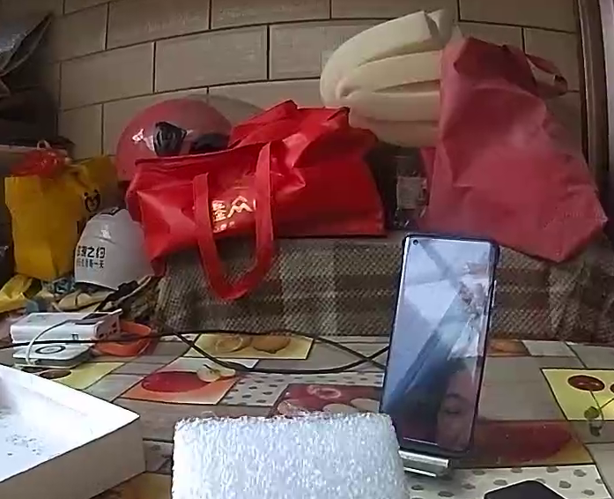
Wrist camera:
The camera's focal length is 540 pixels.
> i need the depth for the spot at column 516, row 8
Roughly 103.9 cm
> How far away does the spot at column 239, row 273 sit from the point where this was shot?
Roughly 82.3 cm
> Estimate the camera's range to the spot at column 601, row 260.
Roughly 67.8 cm
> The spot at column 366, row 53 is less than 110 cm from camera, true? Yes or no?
Yes
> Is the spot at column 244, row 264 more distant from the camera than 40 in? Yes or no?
No
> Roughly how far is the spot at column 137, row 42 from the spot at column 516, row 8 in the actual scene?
Roughly 85.1 cm
